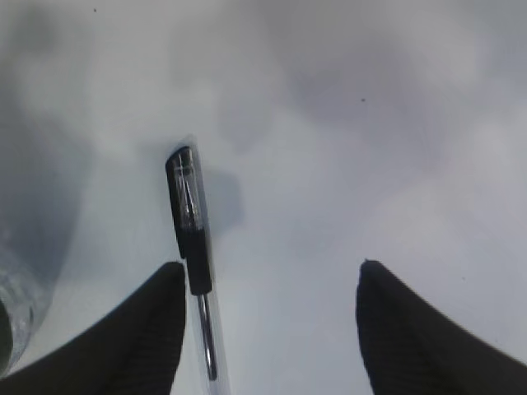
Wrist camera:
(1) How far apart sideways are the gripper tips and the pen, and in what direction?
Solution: 3.7 centimetres left.
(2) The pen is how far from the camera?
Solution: I'd estimate 18.4 centimetres.
